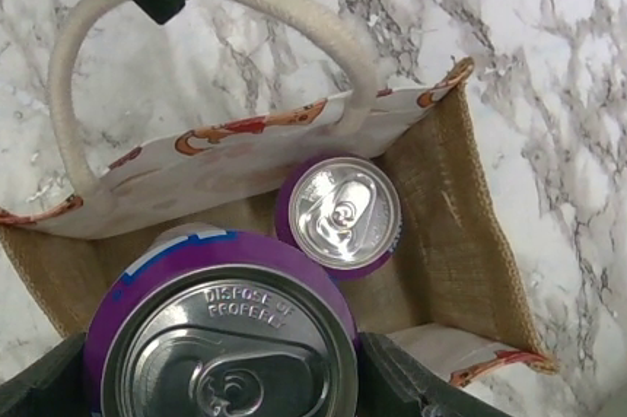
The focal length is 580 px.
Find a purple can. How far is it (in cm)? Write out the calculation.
Position in the image: (220, 356)
Endpoints: (85, 370), (356, 370)
Apparent size = 356 - 85 = 271 px
True size ≈ 5.9 cm
Depth = focal length × true size / apparent size = 580 × 5.9 / 271 = 12.6 cm
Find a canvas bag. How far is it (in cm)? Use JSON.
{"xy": [451, 273], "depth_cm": 30.6}
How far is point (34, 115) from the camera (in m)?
0.389
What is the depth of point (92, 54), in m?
0.389
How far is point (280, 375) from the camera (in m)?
0.120
